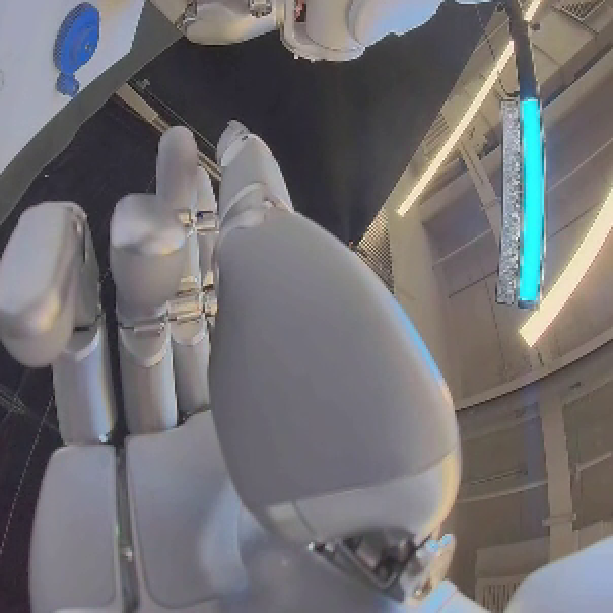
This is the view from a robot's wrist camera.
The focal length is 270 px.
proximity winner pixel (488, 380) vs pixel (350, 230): pixel (350, 230)
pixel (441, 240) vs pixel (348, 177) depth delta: 1.7 m
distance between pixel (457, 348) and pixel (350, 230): 2.3 m
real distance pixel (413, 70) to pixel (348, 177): 0.5 m
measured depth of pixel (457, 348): 3.0 m
